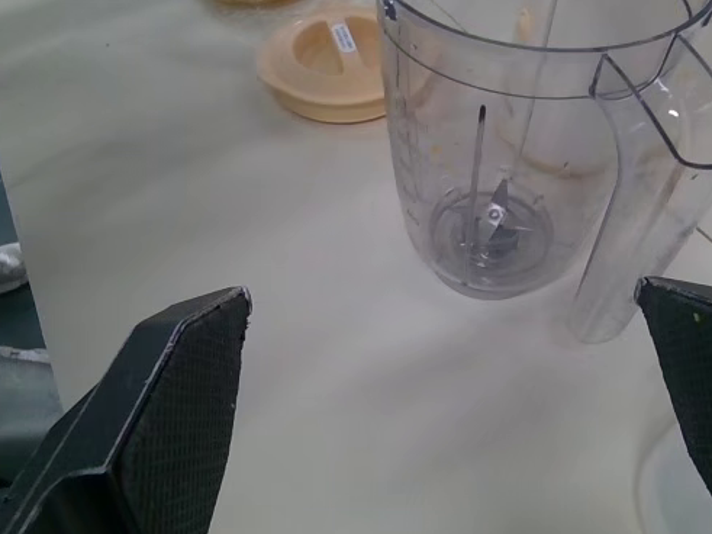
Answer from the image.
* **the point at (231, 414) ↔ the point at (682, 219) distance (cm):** 14.9
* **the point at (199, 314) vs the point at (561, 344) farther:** point at (561, 344)
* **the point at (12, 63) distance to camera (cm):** 48.5
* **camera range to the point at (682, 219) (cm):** 16.9
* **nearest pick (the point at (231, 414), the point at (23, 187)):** point at (231, 414)
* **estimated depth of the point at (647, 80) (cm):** 16.5
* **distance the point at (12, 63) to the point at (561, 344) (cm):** 48.6
